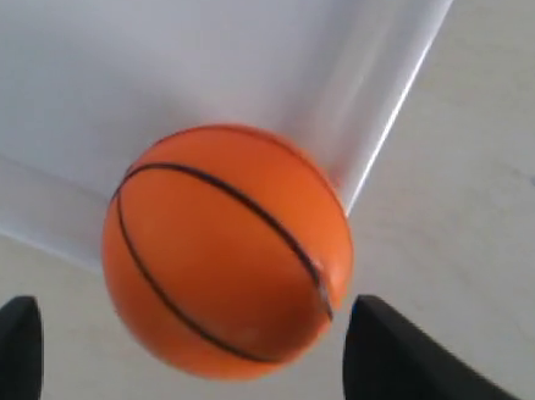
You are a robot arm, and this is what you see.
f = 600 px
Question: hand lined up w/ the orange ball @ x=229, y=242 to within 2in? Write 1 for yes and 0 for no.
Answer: 1

